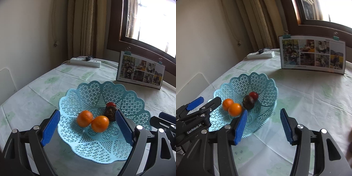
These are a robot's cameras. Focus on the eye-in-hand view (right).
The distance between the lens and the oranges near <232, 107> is 8.2 inches.
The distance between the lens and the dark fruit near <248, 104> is 8.5 inches.
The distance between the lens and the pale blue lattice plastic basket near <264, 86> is 9.6 inches.
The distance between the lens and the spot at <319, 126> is 5.7 inches.
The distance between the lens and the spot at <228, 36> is 25.4 inches.
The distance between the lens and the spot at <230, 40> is 26.4 inches.
